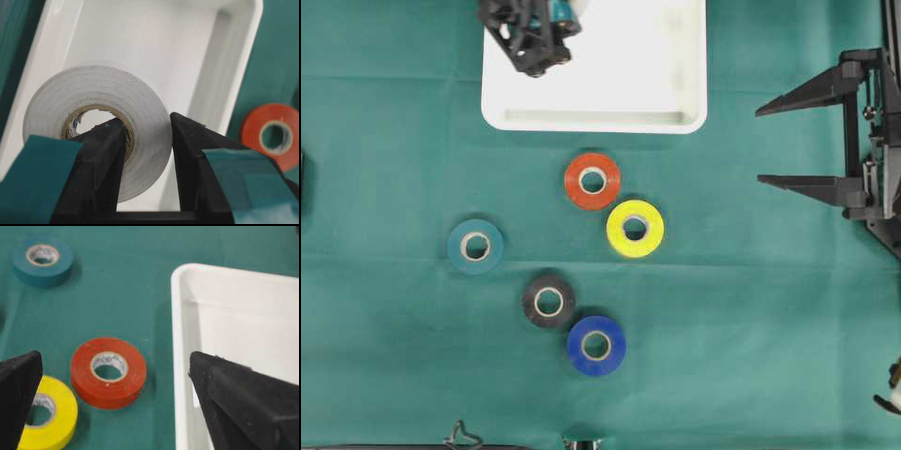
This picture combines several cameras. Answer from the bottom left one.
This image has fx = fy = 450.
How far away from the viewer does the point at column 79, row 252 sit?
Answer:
approximately 53.8 centimetres
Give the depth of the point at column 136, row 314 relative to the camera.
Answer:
approximately 49.2 centimetres
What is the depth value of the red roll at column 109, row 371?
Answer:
approximately 43.7 centimetres
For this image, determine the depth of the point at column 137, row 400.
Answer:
approximately 42.3 centimetres
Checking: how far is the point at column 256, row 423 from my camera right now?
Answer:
approximately 9.9 centimetres
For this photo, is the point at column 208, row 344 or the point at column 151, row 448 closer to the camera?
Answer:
the point at column 151, row 448
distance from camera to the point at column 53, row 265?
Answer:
approximately 49.3 centimetres
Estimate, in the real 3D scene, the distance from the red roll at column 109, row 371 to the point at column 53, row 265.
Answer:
approximately 14.3 centimetres
